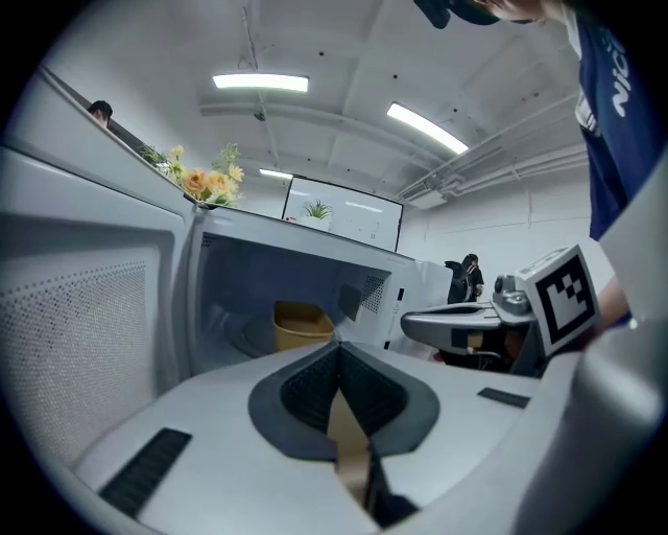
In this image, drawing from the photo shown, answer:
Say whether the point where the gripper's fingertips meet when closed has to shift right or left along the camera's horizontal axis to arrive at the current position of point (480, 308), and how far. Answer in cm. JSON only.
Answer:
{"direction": "right", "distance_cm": 15.3}

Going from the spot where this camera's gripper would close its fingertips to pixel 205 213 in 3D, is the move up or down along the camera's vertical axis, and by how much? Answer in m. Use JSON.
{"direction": "up", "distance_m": 0.115}

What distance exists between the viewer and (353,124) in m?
2.373

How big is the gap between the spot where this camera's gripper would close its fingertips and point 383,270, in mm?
167

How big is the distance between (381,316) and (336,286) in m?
0.205

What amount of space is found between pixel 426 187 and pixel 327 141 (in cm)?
239.3

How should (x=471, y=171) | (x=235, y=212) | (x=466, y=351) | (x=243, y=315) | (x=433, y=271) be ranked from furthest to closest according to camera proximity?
(x=471, y=171) → (x=243, y=315) → (x=433, y=271) → (x=235, y=212) → (x=466, y=351)

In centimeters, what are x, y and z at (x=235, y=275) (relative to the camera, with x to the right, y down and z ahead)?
(-24.5, 2.1, 34.8)

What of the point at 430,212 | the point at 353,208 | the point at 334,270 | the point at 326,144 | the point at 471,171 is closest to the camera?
the point at 334,270

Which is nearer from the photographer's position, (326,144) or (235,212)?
(235,212)

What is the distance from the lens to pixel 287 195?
4.628 ft

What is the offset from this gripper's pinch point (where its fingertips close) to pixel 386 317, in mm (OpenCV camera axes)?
(83, 36, 155)

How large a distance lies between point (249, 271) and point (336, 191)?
4.439 ft

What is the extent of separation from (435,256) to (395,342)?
414.9cm

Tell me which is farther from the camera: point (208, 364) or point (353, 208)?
point (353, 208)

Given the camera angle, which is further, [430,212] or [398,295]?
[430,212]

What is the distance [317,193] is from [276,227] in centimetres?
142.9

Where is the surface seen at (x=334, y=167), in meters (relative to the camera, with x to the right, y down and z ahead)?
(-0.025, -2.726, 3.921)

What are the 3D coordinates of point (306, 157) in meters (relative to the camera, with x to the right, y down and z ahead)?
(-0.768, -2.897, 3.647)

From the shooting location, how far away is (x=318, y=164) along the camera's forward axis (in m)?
3.843

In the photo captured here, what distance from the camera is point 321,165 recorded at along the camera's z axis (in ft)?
12.683

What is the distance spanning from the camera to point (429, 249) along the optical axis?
12.590 ft

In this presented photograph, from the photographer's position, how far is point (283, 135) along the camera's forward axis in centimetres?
284.7

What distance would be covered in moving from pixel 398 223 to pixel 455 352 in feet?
5.439

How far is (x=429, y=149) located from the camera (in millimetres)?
2406

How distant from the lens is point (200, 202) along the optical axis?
13.8 cm

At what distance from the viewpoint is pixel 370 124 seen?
221.0 cm
